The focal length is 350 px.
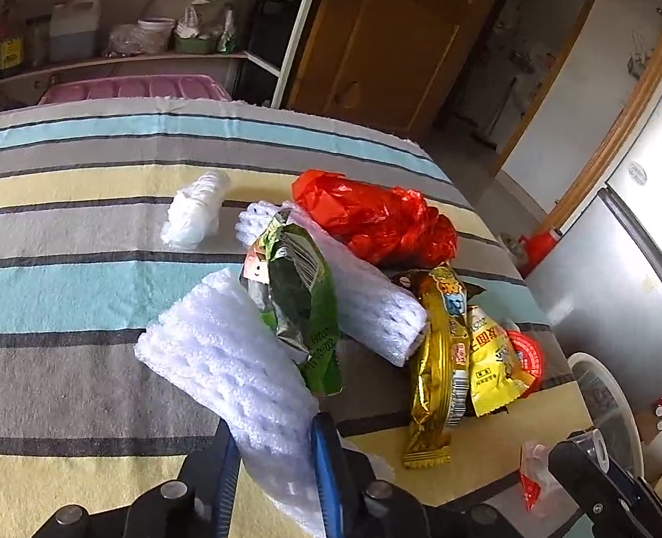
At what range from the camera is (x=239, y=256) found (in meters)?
0.195

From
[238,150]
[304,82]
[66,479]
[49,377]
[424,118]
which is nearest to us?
[66,479]

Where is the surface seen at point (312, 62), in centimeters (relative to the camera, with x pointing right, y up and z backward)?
(-3.5, 73.4, -108.0)

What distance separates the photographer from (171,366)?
0.331 feet

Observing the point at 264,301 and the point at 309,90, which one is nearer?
the point at 264,301

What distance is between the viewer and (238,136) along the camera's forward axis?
0.998 ft

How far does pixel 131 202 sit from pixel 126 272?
6.3 centimetres

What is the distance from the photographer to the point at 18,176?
18.1 centimetres

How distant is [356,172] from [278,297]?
235 mm

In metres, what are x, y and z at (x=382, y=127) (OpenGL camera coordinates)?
(0.244, 0.644, -1.485)

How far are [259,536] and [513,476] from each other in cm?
15.0

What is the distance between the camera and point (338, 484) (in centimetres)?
7.4

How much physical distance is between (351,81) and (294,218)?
1257 mm

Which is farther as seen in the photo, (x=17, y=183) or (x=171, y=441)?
(x=17, y=183)

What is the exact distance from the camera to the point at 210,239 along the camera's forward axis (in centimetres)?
19.7

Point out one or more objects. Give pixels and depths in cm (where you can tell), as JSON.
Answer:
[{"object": "fridge", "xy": [653, 276]}, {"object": "green snack bag", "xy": [300, 304], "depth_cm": 12.4}, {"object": "white foam net sleeve", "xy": [220, 367]}, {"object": "crumpled white plastic wad", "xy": [194, 210], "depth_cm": 17.2}, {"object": "striped tablecloth", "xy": [15, 299], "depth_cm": 12.3}]

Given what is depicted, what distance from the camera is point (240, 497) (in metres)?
0.108

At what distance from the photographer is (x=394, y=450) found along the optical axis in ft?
0.481
